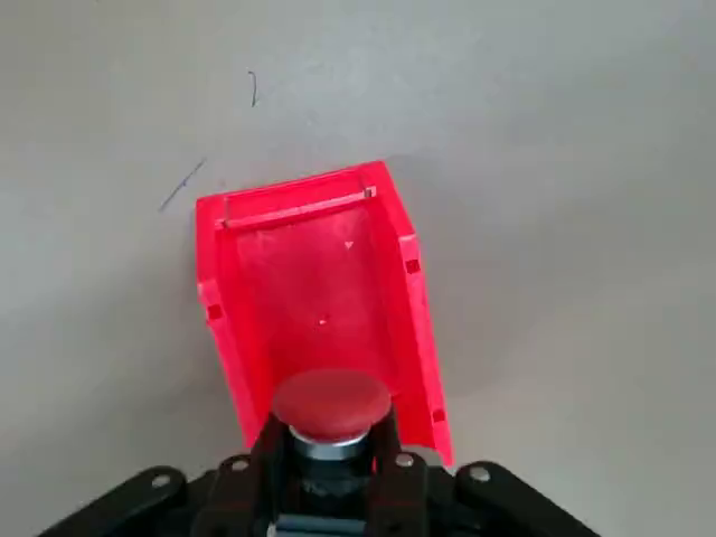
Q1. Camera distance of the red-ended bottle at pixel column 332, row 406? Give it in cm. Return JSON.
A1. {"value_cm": 13.1}

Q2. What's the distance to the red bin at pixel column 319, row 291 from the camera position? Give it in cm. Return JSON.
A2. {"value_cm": 27.4}

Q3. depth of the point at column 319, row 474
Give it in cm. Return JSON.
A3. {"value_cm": 12.0}

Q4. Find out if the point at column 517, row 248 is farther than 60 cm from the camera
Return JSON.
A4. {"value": false}

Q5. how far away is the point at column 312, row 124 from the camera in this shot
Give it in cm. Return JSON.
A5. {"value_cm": 26.5}

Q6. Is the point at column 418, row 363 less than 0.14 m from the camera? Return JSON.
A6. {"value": false}

